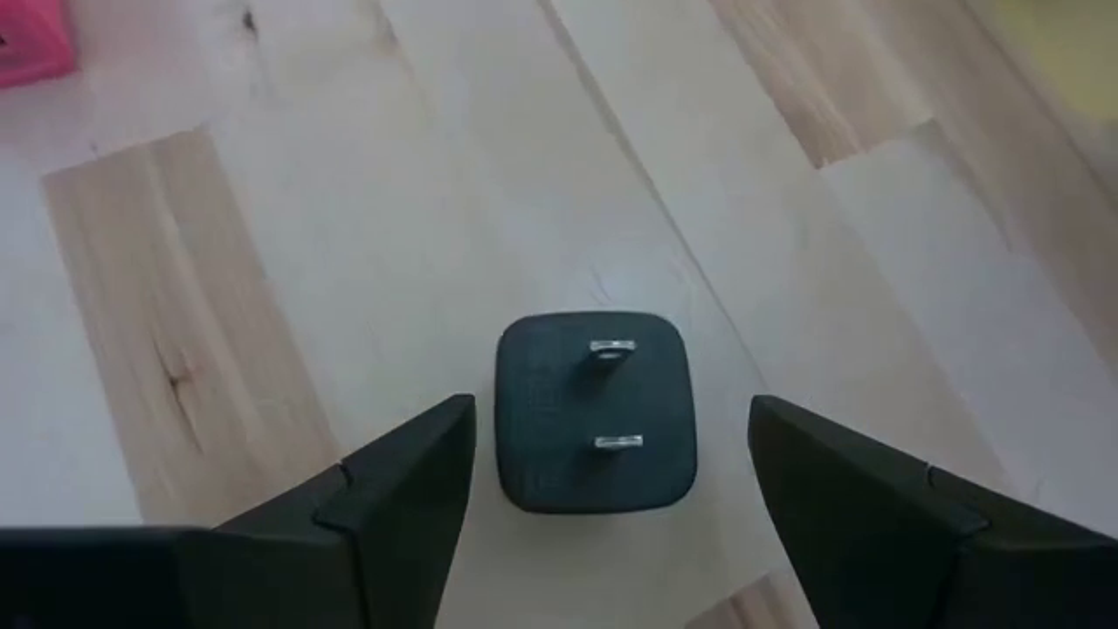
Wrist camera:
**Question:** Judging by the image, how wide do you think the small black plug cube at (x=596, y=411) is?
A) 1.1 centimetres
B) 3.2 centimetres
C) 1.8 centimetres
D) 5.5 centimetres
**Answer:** B)

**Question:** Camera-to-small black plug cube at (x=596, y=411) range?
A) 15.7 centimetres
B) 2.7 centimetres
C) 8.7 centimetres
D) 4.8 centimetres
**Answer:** C)

